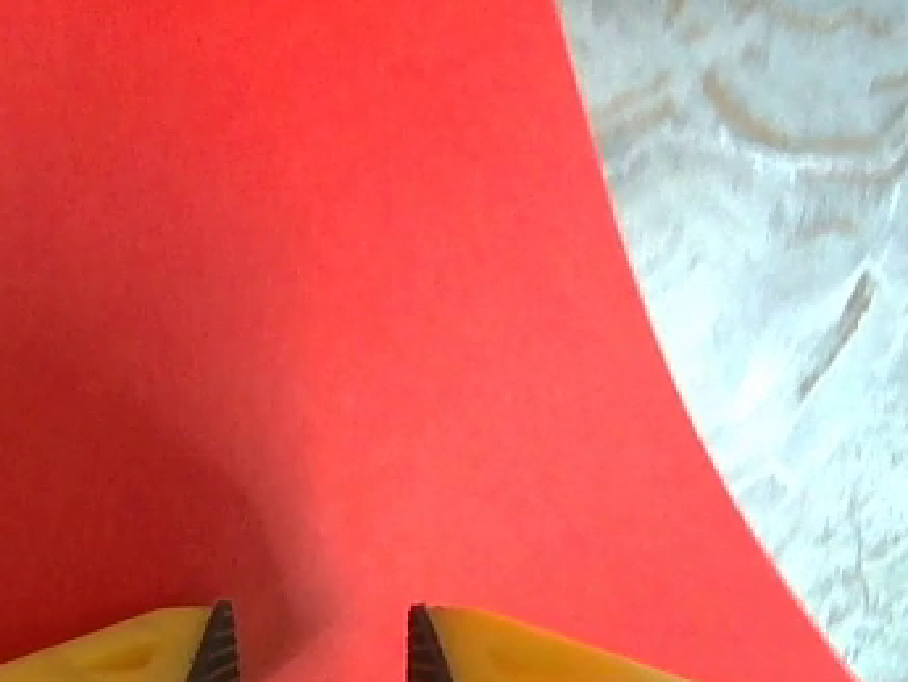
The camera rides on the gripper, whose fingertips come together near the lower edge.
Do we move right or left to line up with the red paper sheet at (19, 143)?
That's left.
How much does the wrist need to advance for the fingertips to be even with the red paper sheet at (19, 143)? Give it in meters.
Roughly 0.007 m.
